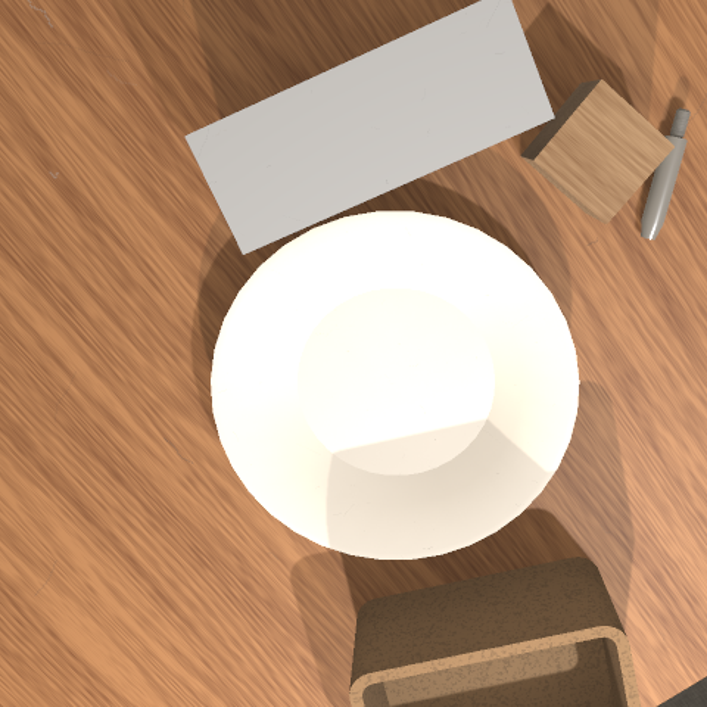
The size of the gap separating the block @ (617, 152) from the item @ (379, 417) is 1.2 in.
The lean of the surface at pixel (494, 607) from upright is 0°.
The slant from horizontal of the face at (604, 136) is 0°.
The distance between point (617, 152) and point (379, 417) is 5.8 in.
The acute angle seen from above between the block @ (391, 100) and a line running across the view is 25°.
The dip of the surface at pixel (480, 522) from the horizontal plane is 25°.
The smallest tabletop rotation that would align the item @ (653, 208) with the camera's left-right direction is 80°.
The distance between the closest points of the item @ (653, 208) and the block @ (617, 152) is 0.2 in.
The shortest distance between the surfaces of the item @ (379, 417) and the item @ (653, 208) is 1.8 in.
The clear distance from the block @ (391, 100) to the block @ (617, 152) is 0.3 in.
